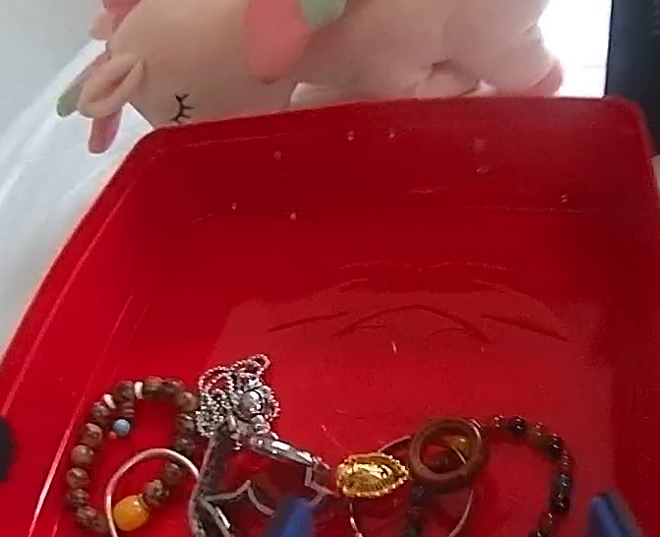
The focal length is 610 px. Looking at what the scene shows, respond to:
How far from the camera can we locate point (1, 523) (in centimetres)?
21.0

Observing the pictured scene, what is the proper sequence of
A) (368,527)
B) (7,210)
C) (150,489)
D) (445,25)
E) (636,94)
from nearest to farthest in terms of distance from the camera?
1. (368,527)
2. (150,489)
3. (636,94)
4. (445,25)
5. (7,210)

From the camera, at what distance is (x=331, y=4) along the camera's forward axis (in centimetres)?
28.7

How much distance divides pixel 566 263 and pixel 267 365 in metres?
0.144

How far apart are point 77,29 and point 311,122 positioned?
1368mm

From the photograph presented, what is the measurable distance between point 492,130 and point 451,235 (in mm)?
57

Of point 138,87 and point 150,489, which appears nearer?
point 150,489

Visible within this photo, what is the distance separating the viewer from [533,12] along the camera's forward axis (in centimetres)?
31.7

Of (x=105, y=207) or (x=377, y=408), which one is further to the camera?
(x=105, y=207)

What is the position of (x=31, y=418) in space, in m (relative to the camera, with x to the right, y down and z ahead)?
(-0.133, 0.059, 0.236)

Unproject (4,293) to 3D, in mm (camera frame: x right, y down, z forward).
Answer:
(-229, 10, 378)

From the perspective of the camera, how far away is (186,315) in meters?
0.306

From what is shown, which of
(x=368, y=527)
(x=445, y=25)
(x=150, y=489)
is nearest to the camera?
(x=368, y=527)

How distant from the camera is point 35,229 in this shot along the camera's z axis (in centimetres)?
42.0

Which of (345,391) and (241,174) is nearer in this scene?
(345,391)

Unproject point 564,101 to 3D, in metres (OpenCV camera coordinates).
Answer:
(0.098, -0.075, 0.241)

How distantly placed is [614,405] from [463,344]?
6.9 centimetres

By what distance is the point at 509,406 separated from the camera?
22.2 centimetres

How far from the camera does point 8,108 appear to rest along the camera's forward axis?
1.206m

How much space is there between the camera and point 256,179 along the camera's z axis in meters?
0.324

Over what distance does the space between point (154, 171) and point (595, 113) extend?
0.224 m

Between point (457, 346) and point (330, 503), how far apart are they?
8.7cm

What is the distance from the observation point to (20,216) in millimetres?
443
